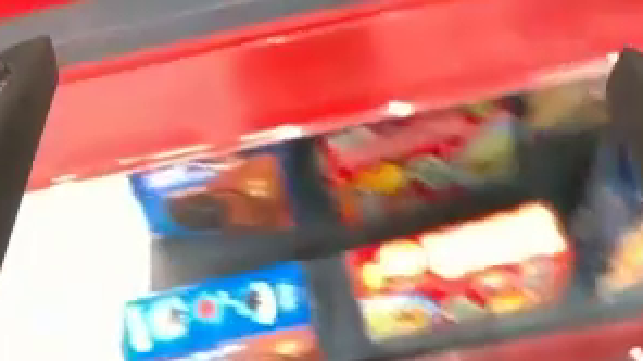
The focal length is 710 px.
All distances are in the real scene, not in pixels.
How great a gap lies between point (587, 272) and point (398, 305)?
144 mm

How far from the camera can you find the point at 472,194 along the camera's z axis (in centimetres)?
59.3

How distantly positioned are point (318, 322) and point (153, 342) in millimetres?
128

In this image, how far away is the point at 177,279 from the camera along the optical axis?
0.597 metres

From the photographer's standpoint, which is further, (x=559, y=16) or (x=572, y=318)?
(x=572, y=318)

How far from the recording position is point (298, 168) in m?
0.609

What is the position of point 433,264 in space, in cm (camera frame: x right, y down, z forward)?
(7.3, 5.5, 48.7)

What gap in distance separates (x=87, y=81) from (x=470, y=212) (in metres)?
0.423

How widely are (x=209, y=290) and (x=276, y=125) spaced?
283mm

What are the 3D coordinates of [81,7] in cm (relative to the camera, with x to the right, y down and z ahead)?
(-7.8, -5.6, 22.3)

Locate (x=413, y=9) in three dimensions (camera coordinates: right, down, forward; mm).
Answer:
(28, -52, 214)

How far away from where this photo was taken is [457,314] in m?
0.526

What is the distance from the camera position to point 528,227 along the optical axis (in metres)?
0.494

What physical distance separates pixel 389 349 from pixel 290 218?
0.131 metres

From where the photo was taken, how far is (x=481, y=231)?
0.495 meters

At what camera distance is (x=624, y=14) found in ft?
0.734

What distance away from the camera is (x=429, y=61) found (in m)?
0.226

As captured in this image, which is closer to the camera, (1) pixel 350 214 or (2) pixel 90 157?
(2) pixel 90 157

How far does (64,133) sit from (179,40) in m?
0.049

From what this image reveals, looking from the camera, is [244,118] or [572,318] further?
[572,318]

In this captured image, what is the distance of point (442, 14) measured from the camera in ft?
0.710
